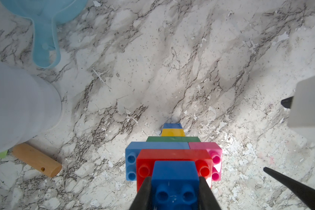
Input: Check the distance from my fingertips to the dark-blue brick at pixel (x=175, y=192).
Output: 2.5 cm away.
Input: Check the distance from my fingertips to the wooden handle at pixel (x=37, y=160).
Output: 25.8 cm away.
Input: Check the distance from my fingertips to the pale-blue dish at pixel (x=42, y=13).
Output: 30.5 cm away.
